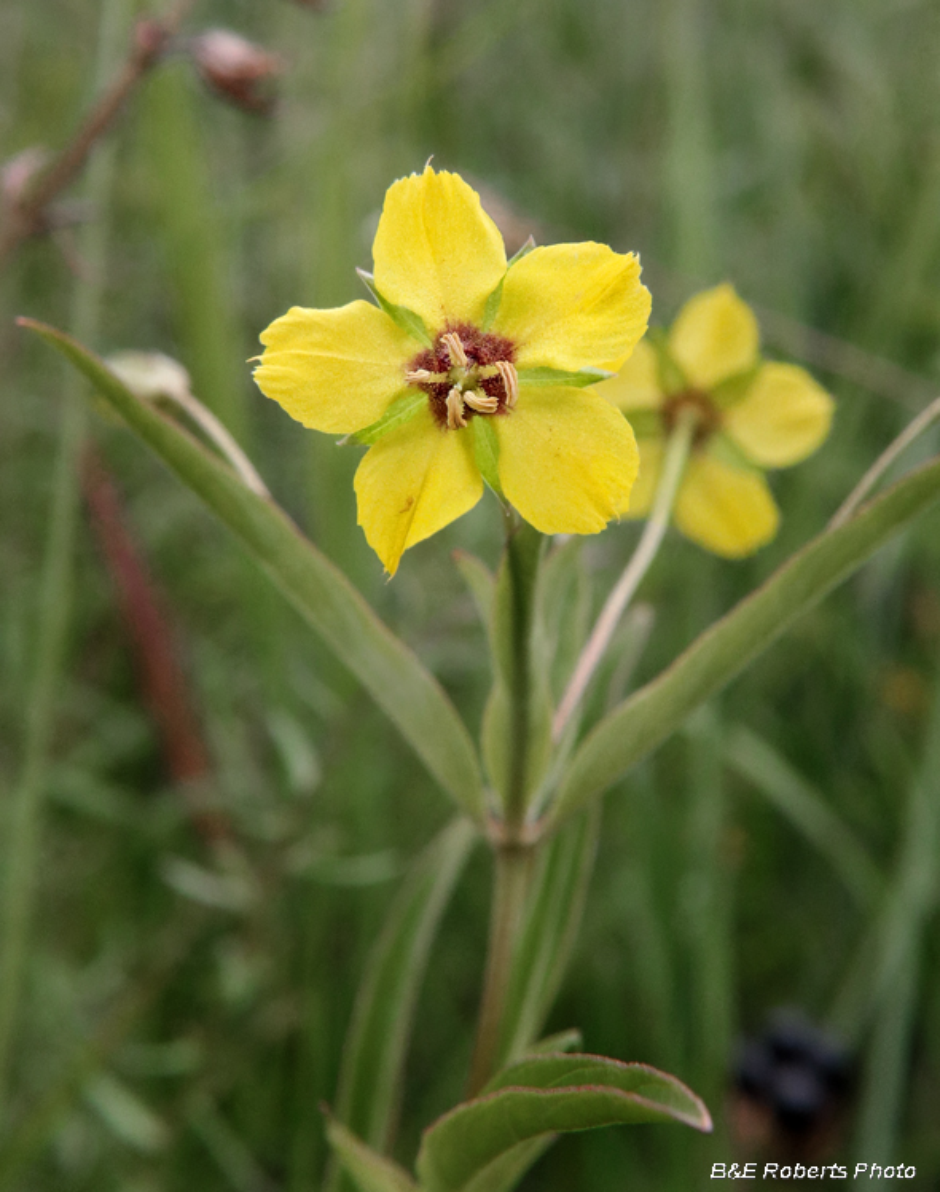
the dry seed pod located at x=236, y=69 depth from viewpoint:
11.4 centimetres.
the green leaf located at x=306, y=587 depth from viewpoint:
8.6 centimetres.
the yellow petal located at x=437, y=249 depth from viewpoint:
8.3 centimetres.
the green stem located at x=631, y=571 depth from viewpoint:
9.4 centimetres.
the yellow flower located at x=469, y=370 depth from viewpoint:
8.4 centimetres.
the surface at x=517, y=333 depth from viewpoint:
8.5 centimetres.
